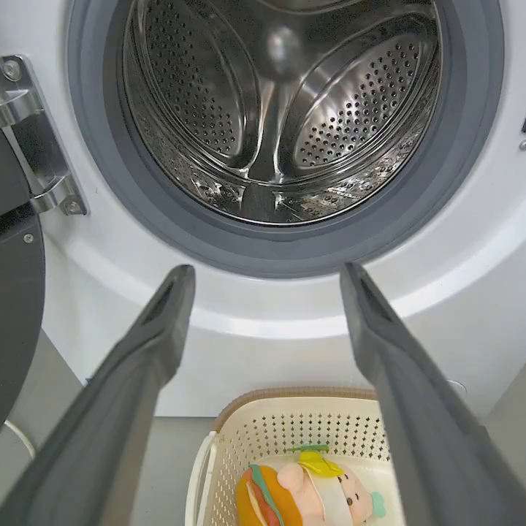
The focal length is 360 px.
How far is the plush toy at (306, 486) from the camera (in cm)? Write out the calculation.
Physical span ≈ 16.1 cm
Edge pixels: (238, 486), (363, 486)
Span in the image = 363 - 238 = 125 px
Distance = focal length * physical span / span in the image = 360 * 16.1 / 125 = 46.4 cm
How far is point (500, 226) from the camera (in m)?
0.34
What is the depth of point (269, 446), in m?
0.52
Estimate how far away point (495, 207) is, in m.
0.33
